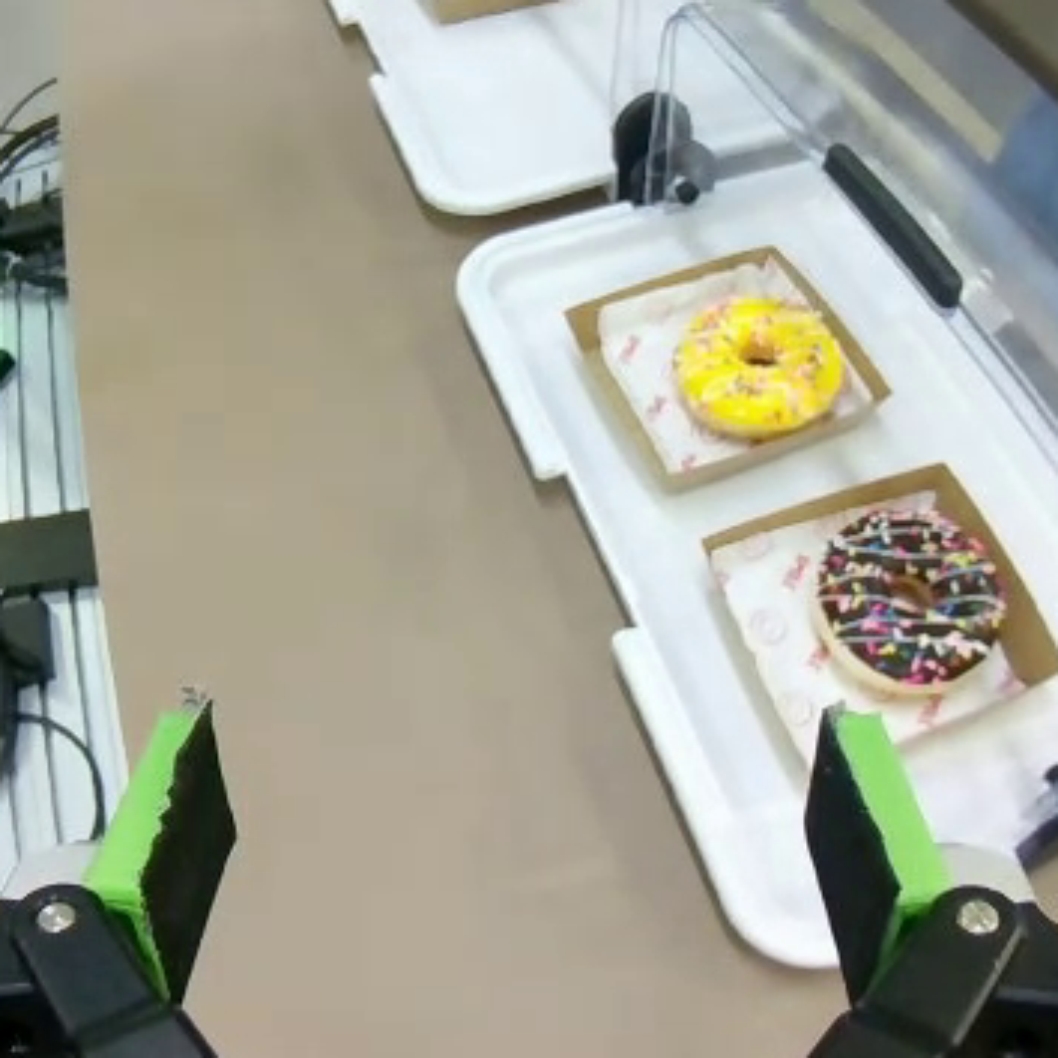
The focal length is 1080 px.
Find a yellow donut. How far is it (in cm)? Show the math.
Location: (757, 366)
Endpoints: (676, 369), (841, 369)
Span in the image = 841 - 676 = 165 px
True span ≈ 9.2 cm
Distance = focal length × true span / span in the image = 1080 × 9.2 / 165 = 60.2 cm
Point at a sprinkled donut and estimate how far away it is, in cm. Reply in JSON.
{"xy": [913, 608], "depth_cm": 47.7}
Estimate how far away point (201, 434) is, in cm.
62.2
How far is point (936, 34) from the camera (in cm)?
250.2
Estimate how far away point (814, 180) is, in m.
0.70
